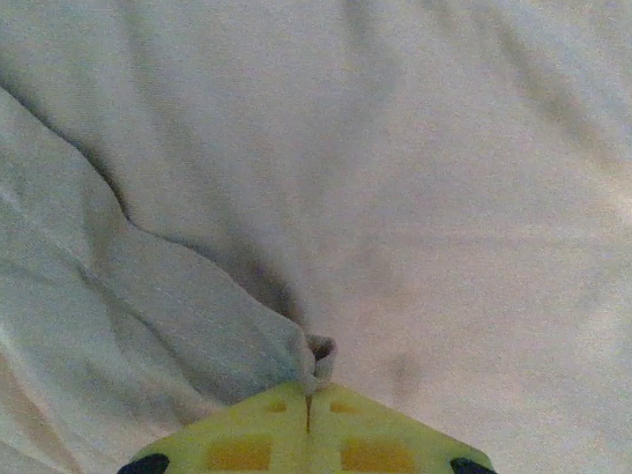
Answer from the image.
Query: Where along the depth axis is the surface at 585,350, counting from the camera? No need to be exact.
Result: It's 12 cm away.
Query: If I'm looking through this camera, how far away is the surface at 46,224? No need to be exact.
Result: Somewhere near 10 cm.
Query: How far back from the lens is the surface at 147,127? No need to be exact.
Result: It's about 11 cm away.
